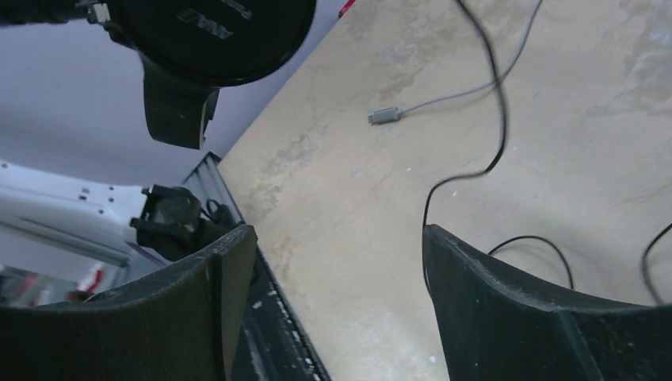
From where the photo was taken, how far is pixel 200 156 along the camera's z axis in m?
0.77

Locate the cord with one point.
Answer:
(503, 119)

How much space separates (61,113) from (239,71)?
0.66m

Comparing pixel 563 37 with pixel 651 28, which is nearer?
pixel 651 28

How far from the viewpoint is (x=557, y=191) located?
309 millimetres

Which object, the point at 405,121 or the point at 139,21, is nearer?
the point at 139,21

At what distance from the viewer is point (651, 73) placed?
0.31 m

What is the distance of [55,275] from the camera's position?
2.787 ft

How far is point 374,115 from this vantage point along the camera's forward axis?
19.16 inches

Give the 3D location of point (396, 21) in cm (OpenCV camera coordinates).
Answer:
(9.2, -29.6, 58.0)

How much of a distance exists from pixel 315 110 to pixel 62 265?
0.75 m

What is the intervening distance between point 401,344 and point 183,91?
0.957 ft

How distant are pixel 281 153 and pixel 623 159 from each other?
1.543 ft

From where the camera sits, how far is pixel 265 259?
50.4 cm

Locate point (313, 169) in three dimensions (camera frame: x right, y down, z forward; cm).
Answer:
(-4.5, -4.1, 53.2)

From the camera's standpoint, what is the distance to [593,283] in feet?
0.87

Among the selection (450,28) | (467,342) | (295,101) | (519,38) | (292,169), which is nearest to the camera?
(467,342)

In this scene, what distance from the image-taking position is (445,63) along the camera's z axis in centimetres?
46.8
